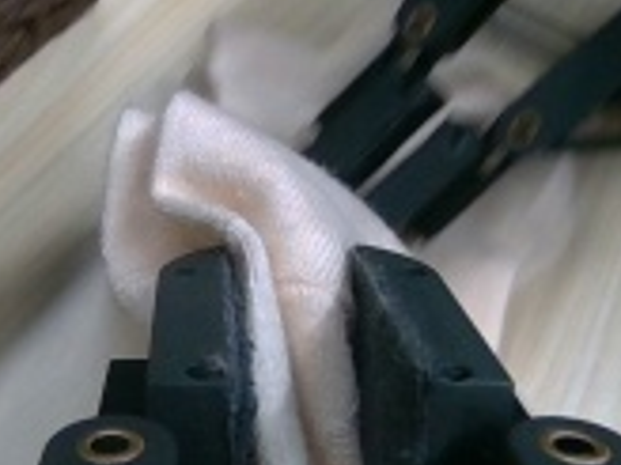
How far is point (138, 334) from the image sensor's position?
163 mm

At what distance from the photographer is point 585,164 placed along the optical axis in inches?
8.79

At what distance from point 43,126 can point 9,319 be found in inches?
2.06

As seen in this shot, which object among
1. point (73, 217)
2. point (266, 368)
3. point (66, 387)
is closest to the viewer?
point (266, 368)

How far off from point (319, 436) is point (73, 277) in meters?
0.095

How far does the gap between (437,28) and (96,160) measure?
8.1 cm

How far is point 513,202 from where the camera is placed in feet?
0.686

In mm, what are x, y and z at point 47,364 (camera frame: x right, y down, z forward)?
(-51, 26, 155)

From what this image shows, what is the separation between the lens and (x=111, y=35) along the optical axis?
0.695 feet

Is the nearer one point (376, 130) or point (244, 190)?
point (244, 190)

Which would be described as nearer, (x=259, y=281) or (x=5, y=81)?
(x=259, y=281)

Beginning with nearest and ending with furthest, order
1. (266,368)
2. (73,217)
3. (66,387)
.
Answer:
(266,368)
(66,387)
(73,217)

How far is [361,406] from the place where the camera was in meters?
0.089

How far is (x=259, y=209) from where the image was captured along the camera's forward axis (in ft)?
0.325

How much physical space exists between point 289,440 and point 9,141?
0.411 feet

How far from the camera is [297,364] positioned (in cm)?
9.2

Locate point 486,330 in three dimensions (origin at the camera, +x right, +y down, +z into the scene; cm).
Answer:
(3.8, 2.2, 18.3)

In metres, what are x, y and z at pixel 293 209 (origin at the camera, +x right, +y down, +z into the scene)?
(-0.002, -0.003, 0.099)

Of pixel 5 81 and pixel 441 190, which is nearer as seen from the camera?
pixel 441 190

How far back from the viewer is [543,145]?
0.153 m

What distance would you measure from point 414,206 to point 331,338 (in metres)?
0.071

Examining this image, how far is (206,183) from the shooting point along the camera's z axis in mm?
100

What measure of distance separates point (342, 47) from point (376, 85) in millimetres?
67
